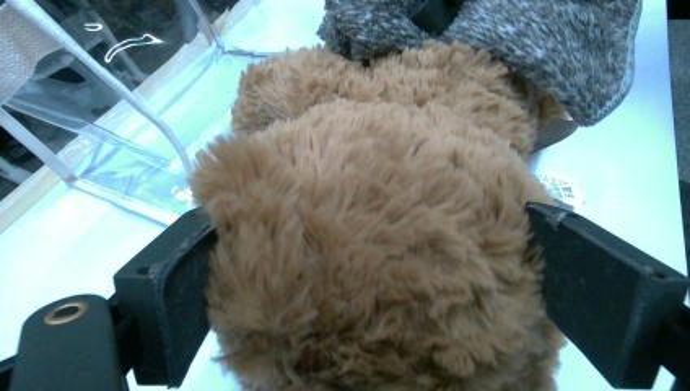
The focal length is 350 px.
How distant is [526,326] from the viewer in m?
0.08

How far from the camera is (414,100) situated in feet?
0.49

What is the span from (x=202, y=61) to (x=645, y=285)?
50.2 centimetres

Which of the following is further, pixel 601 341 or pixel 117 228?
pixel 117 228

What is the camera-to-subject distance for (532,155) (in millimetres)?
269

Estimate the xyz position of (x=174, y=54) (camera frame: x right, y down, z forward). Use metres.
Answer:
(-0.214, -0.177, 0.441)

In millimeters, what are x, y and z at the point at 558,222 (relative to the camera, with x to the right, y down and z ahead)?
(47, 6, 77)

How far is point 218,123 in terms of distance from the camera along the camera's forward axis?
1.211ft

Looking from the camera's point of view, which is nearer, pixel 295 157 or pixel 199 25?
pixel 295 157

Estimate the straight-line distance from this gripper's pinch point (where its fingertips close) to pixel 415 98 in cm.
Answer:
6.3

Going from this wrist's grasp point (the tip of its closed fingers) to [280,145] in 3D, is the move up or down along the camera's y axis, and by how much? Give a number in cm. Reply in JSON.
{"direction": "up", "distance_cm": 1.9}

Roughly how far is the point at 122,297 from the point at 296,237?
1.31 inches

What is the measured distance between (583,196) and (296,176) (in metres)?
0.24

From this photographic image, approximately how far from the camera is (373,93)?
14.9 centimetres

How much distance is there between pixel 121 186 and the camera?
0.34m

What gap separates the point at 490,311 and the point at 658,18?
0.42 metres

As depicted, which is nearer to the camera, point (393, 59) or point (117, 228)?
point (393, 59)

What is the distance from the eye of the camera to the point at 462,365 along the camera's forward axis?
75mm

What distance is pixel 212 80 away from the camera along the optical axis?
1.393ft

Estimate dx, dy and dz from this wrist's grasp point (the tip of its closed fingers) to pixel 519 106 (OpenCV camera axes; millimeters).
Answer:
(70, -48, 46)

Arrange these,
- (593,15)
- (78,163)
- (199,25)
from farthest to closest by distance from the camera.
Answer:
(199,25)
(78,163)
(593,15)

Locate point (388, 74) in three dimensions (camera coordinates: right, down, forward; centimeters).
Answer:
(1.9, -5.5, 16.0)

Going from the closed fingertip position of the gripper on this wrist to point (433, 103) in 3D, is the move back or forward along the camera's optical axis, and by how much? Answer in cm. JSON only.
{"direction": "forward", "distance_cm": 3.2}

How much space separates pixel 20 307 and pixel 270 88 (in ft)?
0.91

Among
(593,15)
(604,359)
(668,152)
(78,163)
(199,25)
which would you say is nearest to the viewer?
(604,359)

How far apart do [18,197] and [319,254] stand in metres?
0.43

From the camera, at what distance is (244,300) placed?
7.6cm
